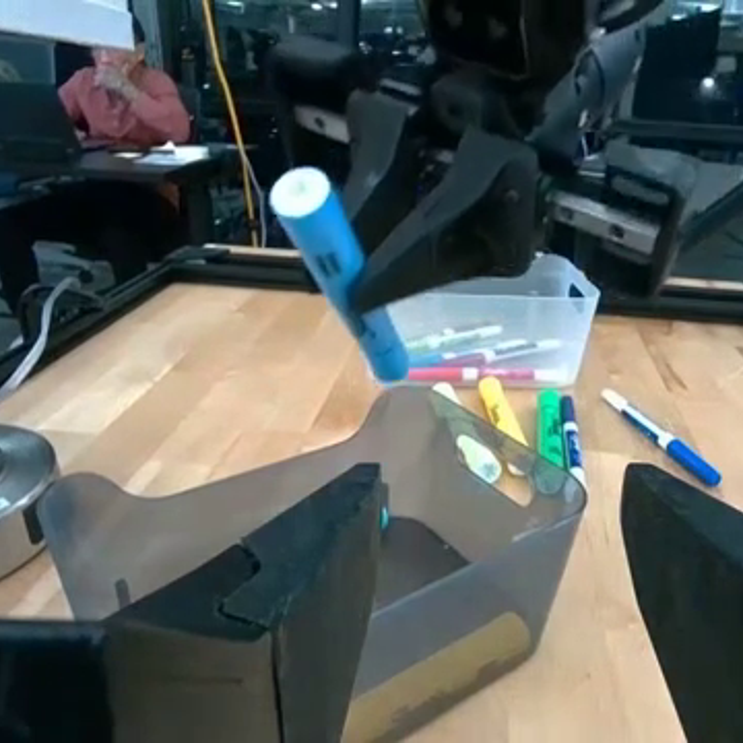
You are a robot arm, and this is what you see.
gripper aim correction toward the blue marker at 304,199 (inches; use signs: + is left and up): (2, 1)
sideways move to the green marker at 552,420 (inches; use signs: + is left): -3
the blue marker at 304,199 distance from lens (inches): 8
